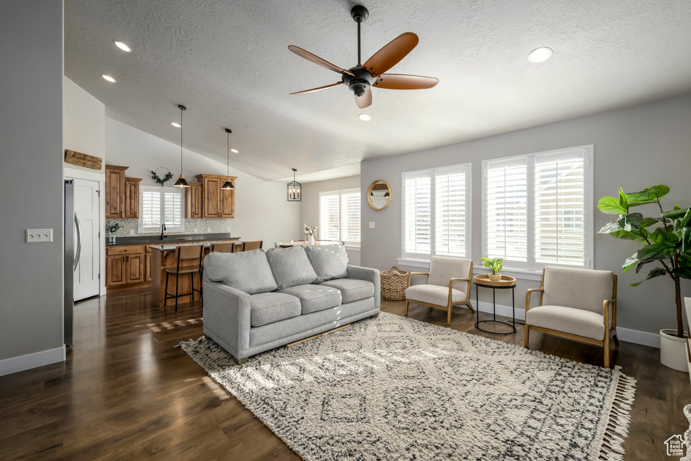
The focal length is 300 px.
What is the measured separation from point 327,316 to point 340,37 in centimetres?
286

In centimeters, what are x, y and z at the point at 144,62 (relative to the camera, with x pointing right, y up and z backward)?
(-254, 212, -377)

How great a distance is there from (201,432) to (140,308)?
11.7 ft

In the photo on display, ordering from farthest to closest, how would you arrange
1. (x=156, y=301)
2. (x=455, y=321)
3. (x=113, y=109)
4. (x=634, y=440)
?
1. (x=113, y=109)
2. (x=156, y=301)
3. (x=455, y=321)
4. (x=634, y=440)

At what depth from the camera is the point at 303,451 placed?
1.70 m

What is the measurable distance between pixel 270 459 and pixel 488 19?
131 inches

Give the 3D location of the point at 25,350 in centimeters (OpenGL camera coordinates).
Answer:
(-284, -107, -265)

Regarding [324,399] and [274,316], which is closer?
[324,399]

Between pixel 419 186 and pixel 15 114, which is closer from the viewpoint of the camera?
pixel 15 114

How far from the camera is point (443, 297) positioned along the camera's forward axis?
3.90 m

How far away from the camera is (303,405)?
2.14 m

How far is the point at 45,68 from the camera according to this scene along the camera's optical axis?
2.71m

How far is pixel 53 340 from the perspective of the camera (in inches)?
110

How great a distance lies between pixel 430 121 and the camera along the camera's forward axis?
4070mm

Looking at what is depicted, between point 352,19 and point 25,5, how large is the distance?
2.86 metres

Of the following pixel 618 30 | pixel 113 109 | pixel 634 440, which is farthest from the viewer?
pixel 113 109

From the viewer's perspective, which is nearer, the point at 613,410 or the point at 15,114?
the point at 613,410

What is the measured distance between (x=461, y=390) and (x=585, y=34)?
9.65ft

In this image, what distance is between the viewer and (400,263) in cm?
545

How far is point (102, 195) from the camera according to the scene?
5301 millimetres

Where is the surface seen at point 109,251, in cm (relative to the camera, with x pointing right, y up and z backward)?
(-453, -40, -574)

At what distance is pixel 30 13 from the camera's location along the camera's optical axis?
8.65ft

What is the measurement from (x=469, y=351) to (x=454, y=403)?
1.01 metres
